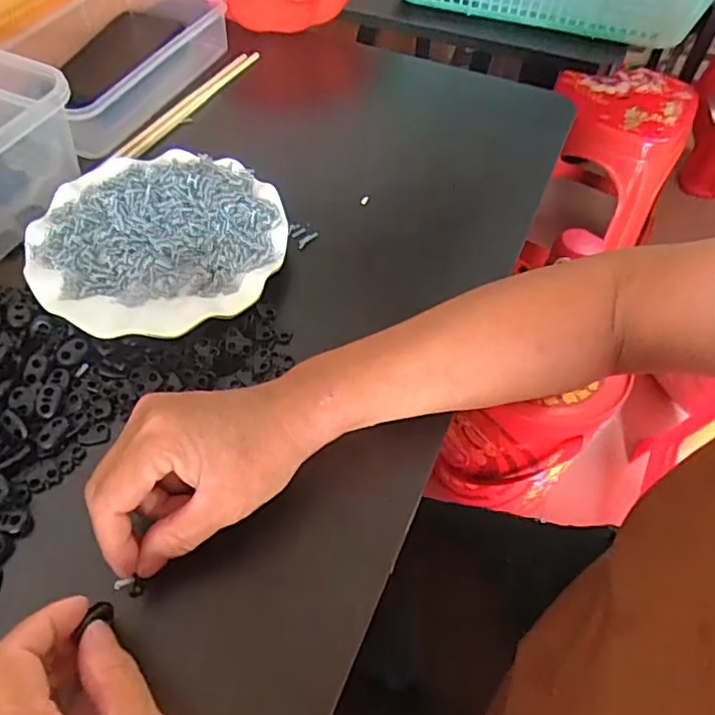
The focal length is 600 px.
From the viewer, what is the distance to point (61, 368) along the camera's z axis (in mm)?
376

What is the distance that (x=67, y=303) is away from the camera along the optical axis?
396 millimetres

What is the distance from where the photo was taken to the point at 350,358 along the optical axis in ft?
1.096

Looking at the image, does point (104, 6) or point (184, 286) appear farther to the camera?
point (104, 6)

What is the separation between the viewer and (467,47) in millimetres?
676

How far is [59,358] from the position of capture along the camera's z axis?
0.378m

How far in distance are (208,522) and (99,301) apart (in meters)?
0.195

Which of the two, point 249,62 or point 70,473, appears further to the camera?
point 249,62

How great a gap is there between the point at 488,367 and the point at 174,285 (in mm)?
227

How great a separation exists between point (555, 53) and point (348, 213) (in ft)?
1.087

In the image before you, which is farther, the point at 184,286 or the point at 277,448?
the point at 184,286

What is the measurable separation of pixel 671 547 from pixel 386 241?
0.348 metres

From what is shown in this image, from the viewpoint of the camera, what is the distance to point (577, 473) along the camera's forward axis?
122.1cm

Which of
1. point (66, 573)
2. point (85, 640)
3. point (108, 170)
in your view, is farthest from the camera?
point (108, 170)

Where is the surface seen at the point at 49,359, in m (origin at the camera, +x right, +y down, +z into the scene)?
(-0.198, 0.001, 0.377)

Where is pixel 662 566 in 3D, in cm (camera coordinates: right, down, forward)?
(15.5, 10.6, 31.9)

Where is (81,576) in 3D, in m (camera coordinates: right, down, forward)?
(-0.152, 0.121, 0.330)

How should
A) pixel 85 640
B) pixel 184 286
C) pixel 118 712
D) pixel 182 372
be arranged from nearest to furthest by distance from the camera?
pixel 118 712 < pixel 85 640 < pixel 182 372 < pixel 184 286

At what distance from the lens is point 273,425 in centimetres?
29.9

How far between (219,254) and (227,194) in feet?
0.186

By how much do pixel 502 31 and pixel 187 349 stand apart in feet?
1.745

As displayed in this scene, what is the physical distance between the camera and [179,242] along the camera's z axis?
17.18 inches

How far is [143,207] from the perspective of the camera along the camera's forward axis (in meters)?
0.442
